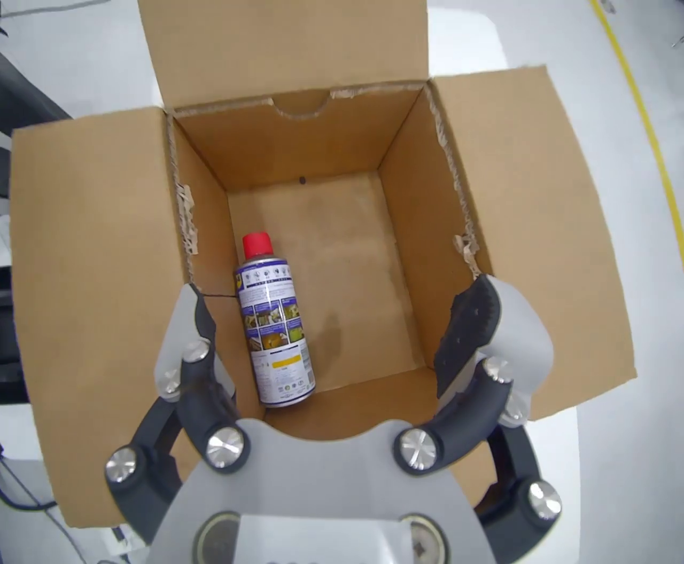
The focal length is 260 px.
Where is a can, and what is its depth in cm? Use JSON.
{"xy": [273, 324], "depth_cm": 27.3}
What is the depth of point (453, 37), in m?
0.41
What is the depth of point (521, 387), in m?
0.07
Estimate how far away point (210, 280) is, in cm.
21.9
